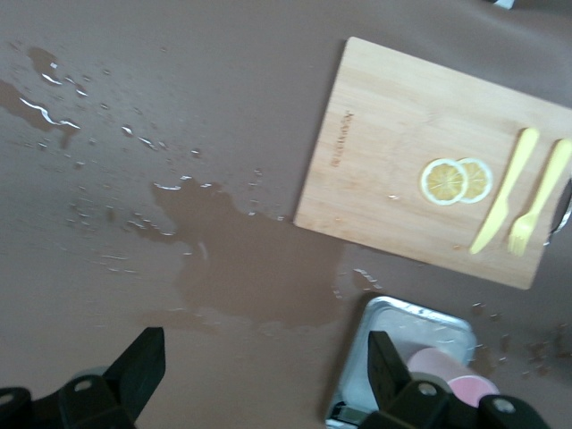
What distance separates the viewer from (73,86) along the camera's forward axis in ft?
1.390

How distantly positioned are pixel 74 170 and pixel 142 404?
398mm

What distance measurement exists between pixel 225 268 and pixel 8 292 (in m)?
0.286

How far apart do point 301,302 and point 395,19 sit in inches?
15.06

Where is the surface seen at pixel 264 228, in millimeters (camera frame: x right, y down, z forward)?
(-32, 13, 454)

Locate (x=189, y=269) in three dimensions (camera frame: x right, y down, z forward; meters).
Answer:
(-0.131, 0.068, 0.457)

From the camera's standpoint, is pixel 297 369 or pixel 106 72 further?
pixel 297 369

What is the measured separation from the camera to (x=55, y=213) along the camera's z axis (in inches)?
17.37

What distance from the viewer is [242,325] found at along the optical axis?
47.0cm

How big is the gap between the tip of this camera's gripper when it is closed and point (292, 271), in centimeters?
29.9

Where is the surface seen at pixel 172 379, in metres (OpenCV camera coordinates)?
(-0.160, 0.222, 0.475)

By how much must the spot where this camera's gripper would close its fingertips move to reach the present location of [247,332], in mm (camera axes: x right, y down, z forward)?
(-46, 92, 307)

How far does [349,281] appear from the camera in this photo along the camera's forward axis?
1.534 feet

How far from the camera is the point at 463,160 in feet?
1.441

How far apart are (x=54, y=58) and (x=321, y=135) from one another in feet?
1.111

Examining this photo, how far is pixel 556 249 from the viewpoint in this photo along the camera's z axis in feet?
1.555

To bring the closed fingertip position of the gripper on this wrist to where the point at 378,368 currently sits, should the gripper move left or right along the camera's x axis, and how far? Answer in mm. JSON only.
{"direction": "right", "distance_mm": 45}

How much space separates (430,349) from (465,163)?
0.793 ft

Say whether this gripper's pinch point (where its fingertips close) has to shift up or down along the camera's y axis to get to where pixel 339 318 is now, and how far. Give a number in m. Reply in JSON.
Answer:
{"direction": "down", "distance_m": 0.075}

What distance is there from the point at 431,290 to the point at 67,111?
527 millimetres

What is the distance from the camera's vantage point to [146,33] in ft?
1.378

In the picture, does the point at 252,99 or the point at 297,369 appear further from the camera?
the point at 297,369

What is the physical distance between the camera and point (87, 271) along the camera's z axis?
452 mm

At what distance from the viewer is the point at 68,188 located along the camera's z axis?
438mm
